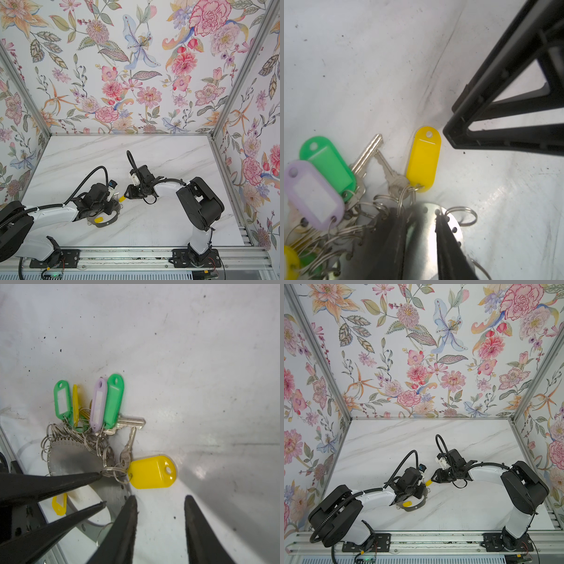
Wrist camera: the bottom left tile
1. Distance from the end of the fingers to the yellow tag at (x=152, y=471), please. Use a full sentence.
Right now, the yellow tag at (x=152, y=471) is 0.029 metres from the gripper tips.
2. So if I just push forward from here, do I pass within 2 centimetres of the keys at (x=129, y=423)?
no
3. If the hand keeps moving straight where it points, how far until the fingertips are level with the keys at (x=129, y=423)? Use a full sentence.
In the gripper's forward direction, the gap from the tips to the keys at (x=129, y=423) measures 0.056 metres.
